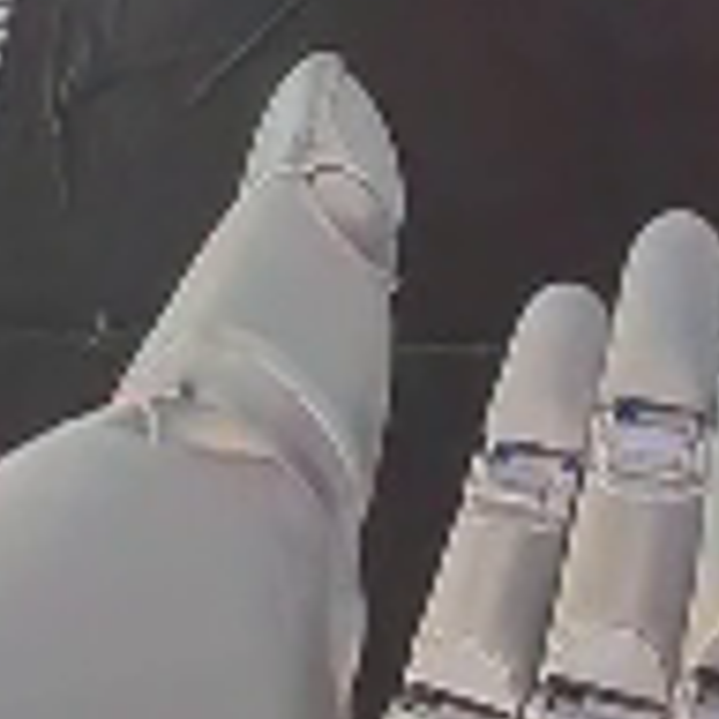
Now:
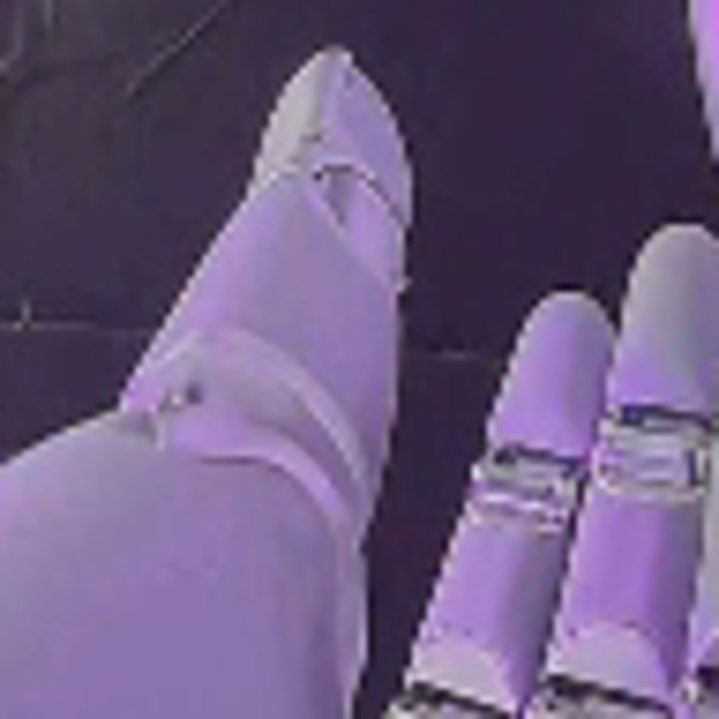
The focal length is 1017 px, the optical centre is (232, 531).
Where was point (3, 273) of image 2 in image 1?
[77, 285]
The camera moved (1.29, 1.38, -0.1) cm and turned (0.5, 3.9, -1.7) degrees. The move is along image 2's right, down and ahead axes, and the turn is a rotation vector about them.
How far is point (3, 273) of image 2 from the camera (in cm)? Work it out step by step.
In image 1: (77, 285)
Lens distortion: too large to triangulate
Depth by eye ≈ 105.6 cm
